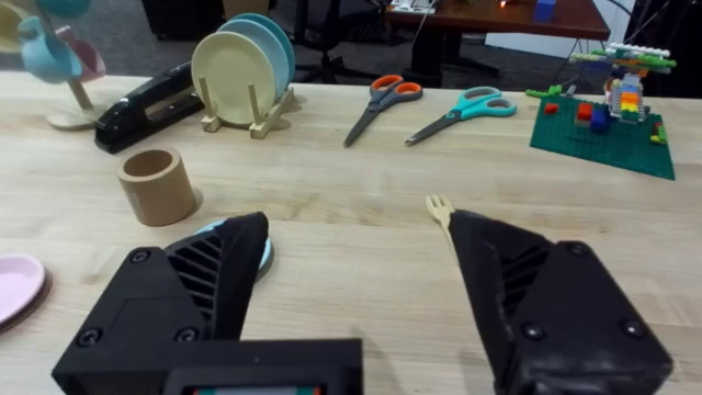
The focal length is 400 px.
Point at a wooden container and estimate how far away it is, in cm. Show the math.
Pixel: (157, 185)
Edge pixels: (141, 152), (175, 222)
Size in pixels = sqrt((175 - 141)^2 + (222 - 152)^2) = 78 px
Real size ≈ 7.8 cm
Distance from the camera = focal length * real size / size in pixels = 400 * 7.8 / 78 = 40.0 cm
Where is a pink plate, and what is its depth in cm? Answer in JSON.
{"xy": [17, 288], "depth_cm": 33.7}
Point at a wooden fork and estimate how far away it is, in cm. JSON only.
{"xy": [440, 211], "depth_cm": 41.4}
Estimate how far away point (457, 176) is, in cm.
46.9
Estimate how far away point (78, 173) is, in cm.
45.7
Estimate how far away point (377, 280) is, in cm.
35.4
